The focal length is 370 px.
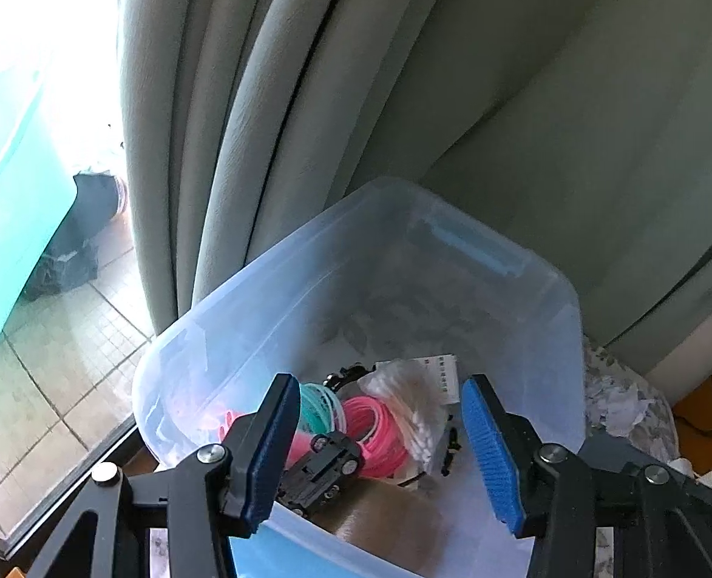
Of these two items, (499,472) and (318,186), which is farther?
(318,186)

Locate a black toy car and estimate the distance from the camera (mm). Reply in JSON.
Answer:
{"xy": [322, 467], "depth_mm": 205}

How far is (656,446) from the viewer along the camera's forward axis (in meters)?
0.40

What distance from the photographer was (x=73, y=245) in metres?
0.87

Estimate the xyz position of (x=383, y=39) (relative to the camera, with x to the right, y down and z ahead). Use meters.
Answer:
(0.015, -0.157, 0.198)

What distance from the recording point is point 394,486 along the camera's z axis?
0.693 feet

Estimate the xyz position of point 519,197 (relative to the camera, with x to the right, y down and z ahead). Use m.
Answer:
(0.214, -0.121, 0.450)

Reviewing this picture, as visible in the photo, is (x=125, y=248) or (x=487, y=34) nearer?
(x=487, y=34)

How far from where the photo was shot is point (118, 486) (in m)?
0.07

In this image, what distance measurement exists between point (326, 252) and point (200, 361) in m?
0.14

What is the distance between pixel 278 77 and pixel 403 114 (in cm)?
25.7

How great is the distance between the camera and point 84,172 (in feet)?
2.92

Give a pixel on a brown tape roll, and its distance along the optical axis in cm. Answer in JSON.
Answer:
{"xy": [393, 524], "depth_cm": 20.0}

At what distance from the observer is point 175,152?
26.2 cm

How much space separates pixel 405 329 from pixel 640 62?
43.4cm

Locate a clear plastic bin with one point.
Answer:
(355, 209)

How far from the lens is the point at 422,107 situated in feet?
1.31

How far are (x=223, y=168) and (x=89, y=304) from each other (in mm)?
942

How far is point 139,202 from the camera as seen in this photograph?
0.884 feet

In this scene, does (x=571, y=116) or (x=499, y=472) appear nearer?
(x=499, y=472)
